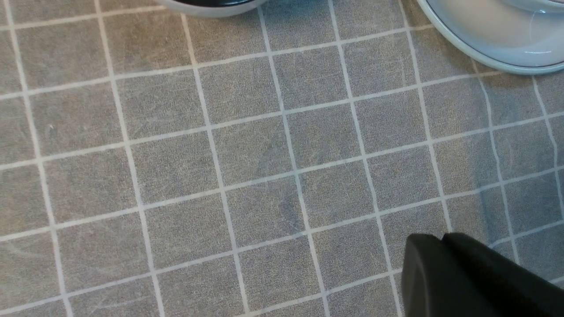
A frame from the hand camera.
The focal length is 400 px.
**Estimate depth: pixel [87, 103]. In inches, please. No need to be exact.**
approx. 9 inches

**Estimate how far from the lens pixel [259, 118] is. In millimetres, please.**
approx. 253 millimetres

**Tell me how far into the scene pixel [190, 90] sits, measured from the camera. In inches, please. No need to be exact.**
approx. 10 inches

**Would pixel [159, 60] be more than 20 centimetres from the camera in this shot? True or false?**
true

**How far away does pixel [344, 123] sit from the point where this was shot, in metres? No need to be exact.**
approx. 0.26 metres

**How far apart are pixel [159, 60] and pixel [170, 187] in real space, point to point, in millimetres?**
approx. 78 millimetres

